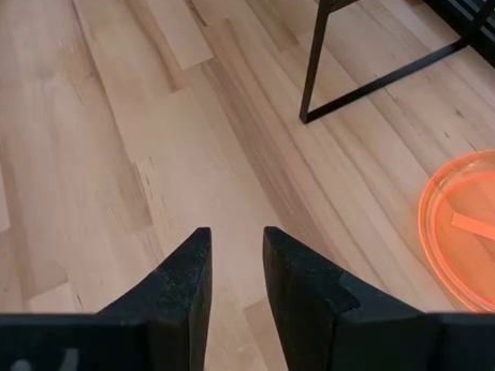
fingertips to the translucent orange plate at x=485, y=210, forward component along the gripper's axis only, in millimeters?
180
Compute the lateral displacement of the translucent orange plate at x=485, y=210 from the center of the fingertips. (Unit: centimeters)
right: 23.5
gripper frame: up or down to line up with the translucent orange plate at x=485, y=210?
down
